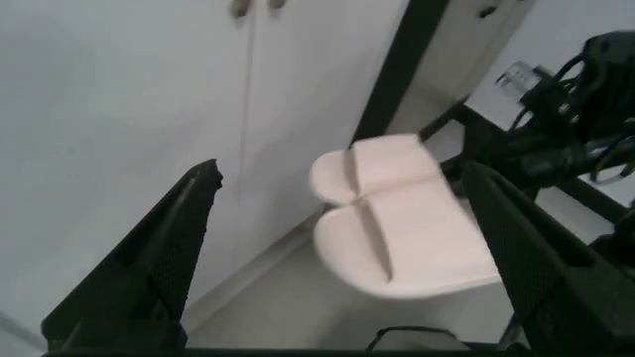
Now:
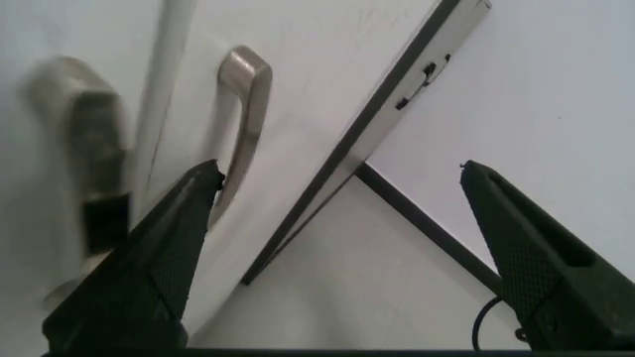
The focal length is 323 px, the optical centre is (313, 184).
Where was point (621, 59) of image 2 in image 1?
out of view
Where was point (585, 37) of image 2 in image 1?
out of view
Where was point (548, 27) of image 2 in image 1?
out of view
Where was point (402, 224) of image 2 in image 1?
hidden
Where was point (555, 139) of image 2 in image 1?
out of view
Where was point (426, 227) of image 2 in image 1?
hidden
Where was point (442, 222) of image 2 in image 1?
hidden
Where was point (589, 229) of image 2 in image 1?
out of view
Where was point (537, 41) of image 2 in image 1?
out of view
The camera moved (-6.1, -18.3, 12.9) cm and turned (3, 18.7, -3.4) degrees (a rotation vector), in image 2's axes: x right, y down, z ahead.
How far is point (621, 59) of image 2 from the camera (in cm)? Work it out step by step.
In image 1: out of view, so can't triangulate
Depth by eye ≈ 103.5 cm
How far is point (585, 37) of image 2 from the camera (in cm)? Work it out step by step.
In image 1: out of view, so can't triangulate
Depth by eye ≈ 109.0 cm
